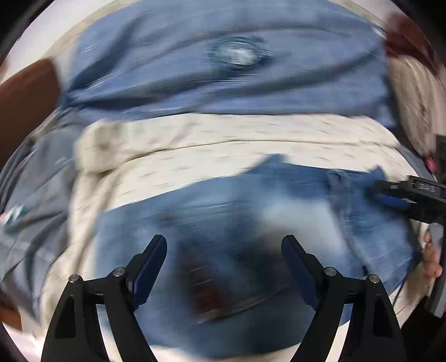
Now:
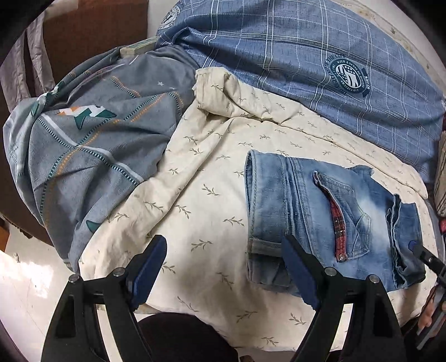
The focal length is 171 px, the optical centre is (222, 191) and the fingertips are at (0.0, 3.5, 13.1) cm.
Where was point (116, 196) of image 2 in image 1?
[42, 275]
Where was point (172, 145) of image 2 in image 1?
[69, 221]
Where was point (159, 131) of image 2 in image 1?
[61, 209]
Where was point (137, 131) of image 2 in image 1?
[44, 218]
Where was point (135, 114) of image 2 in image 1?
[42, 202]
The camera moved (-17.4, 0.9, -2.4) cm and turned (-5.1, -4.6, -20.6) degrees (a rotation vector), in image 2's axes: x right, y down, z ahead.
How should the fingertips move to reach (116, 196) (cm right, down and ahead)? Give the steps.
Match in image 1: (42, 275)
Lens distortion: too large to triangulate
Depth by eye ≈ 17.9 cm
Right of the camera ≈ -12.8 cm
Down from the camera ≈ 0.6 cm
Offset = (right, down, depth) − fingertips = (-12.8, 0.6, 17.9) − (0.0, 3.5, 13.1) = (-12.8, -2.9, 4.8) cm
Would the fingertips close on that exact spot? no
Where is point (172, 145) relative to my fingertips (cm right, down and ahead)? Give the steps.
Match in image 1: (69, 221)
Lens distortion: too large to triangulate
Depth by eye ≈ 26.9 cm
Right of the camera ≈ -8.2 cm
Down from the camera ≈ -7.6 cm
Offset = (right, down, depth) − fingertips = (-8.2, -7.6, 26.9) − (0.0, 3.5, 13.1) = (-8.2, -11.1, 13.8) cm
Would the fingertips close on that exact spot? no
